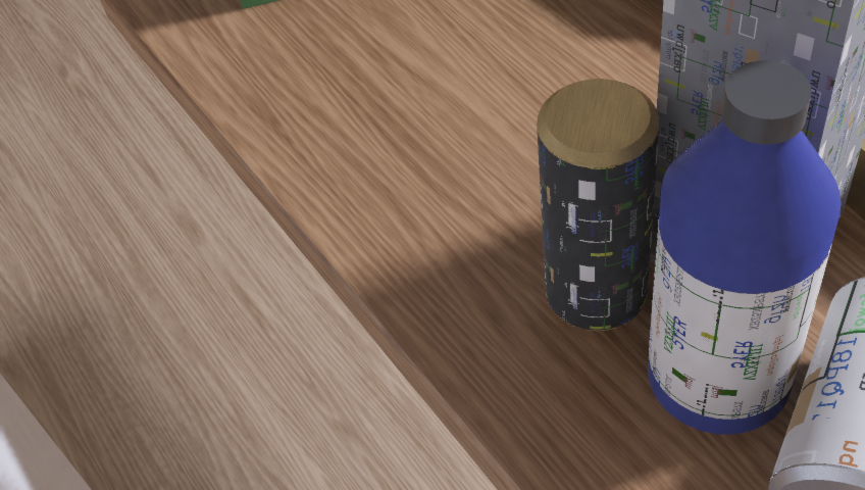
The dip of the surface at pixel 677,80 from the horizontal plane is 90°.
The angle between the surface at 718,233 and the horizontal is 61°.
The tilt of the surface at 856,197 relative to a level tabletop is 90°.
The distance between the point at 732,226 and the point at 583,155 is 3.0 inches.
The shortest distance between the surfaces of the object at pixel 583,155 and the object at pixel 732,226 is 0.6 inches.
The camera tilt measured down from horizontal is 52°.
